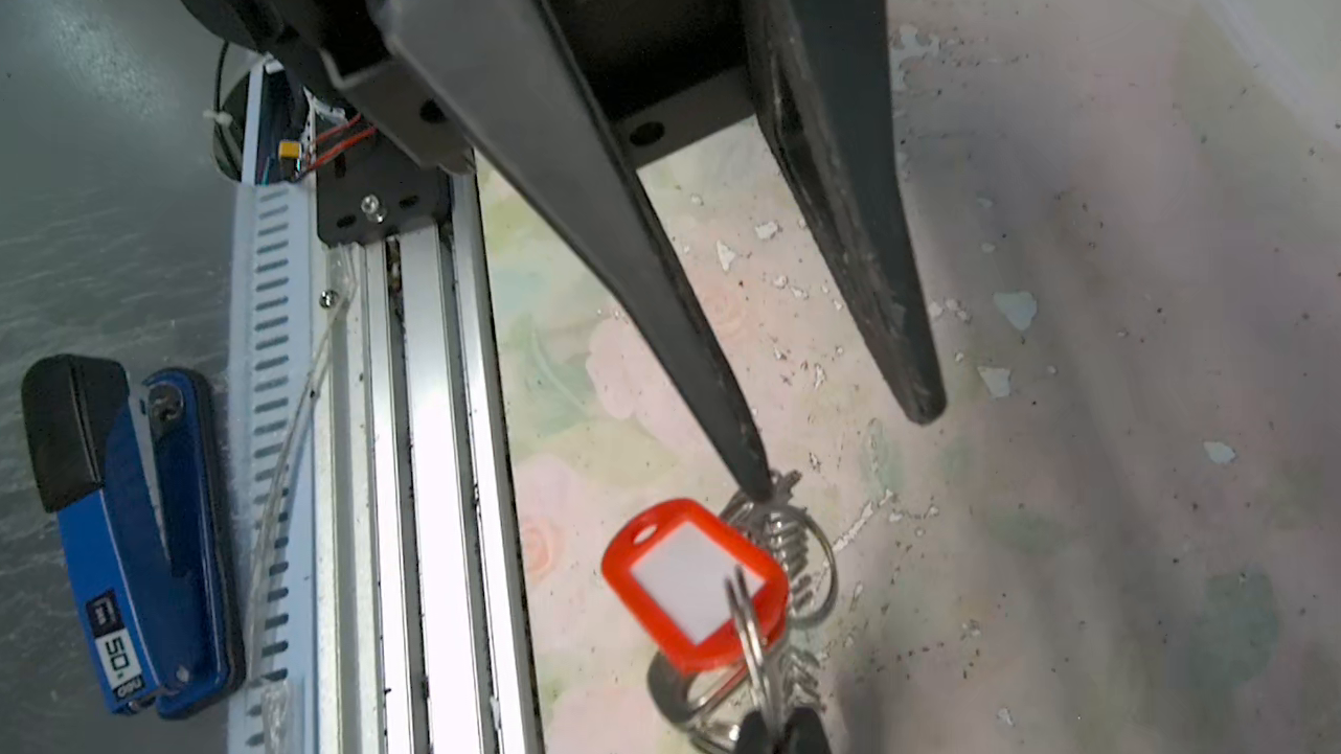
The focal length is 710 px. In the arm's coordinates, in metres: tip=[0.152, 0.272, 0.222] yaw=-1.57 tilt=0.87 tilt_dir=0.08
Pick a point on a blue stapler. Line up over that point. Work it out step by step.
Blue stapler: at (122, 450)
Going straight down, the gripper lands at: (815, 687)
Offset right in the picture ~ -0.306 m
Offset up in the picture ~ 0.085 m
Picture right, in the arm's axes = (cos(yaw), sin(yaw)) = (cos(-1.57), sin(-1.57)) = (0.001, -1.000)
Picture up, in the arm's axes = (-sin(yaw), cos(yaw)) = (1.000, 0.001)
Move = offset right * picture right + offset up * picture up = -0.306 * (0.001, -1.000) + 0.085 * (1.000, 0.001) = (0.085, 0.306) m
Goal = tip + move = (0.152, 0.272) + (0.085, 0.306) = (0.237, 0.578) m
Distance to move = sqrt(0.085**2 + 0.306**2) = 0.318 m
Already lined up (within 0.02 m)? 0.318 >= 0.02, so no
